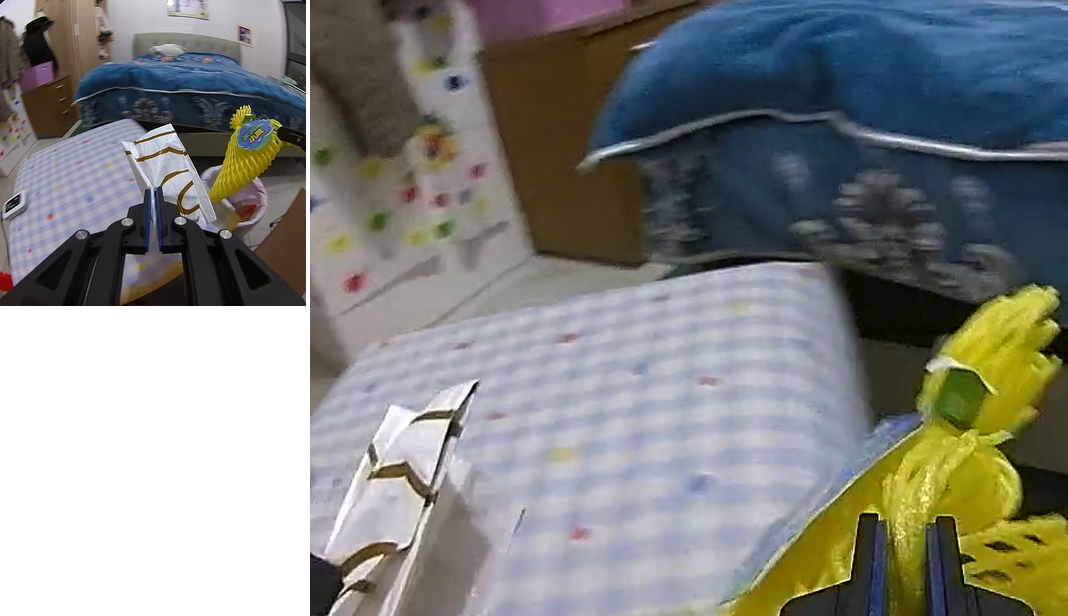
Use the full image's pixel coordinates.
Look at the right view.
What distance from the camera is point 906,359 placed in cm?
69.0

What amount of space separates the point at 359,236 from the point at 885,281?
1390 millimetres

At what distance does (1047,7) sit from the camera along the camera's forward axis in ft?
2.183

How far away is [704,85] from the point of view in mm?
639

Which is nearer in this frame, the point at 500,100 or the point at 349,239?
the point at 349,239

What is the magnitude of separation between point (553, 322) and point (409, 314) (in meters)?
1.289

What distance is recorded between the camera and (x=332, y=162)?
150.8cm

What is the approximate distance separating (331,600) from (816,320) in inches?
16.29

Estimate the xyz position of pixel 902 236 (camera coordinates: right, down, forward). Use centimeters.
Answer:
(19.0, -6.6, 61.3)

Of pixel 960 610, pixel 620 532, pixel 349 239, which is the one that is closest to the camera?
pixel 960 610

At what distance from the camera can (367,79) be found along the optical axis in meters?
1.368

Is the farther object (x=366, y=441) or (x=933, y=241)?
(x=933, y=241)

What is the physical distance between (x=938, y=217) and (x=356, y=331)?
4.933 ft

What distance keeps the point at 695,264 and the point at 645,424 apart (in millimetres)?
385

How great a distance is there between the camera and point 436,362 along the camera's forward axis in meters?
0.601

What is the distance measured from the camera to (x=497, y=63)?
1.706 metres

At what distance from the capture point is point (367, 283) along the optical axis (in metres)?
1.640

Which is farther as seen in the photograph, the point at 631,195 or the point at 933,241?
the point at 631,195

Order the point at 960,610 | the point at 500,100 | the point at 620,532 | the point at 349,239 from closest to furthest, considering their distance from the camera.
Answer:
1. the point at 960,610
2. the point at 620,532
3. the point at 349,239
4. the point at 500,100

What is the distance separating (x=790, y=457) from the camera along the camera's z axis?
0.390 m

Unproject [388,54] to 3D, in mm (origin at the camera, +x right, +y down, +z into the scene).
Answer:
(-704, -554, 1404)

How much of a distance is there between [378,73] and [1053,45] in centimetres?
135.8

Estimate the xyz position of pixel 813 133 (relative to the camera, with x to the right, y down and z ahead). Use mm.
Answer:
(107, -158, 617)
